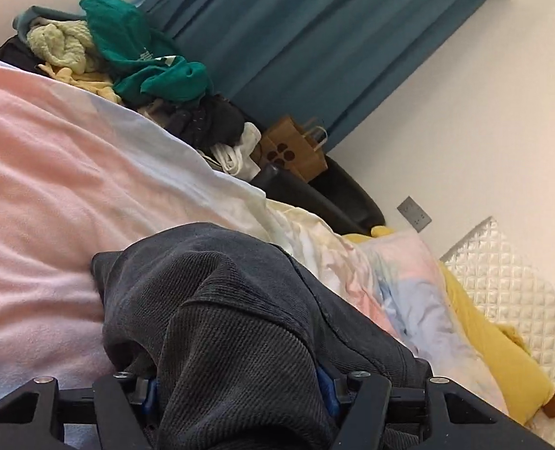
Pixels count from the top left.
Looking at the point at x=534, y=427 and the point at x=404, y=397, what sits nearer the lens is the point at x=404, y=397.
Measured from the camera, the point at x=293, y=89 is 1718 mm away.
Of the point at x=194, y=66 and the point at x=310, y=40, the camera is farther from the point at x=310, y=40.
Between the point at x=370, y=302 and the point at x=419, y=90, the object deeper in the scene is the point at x=419, y=90.
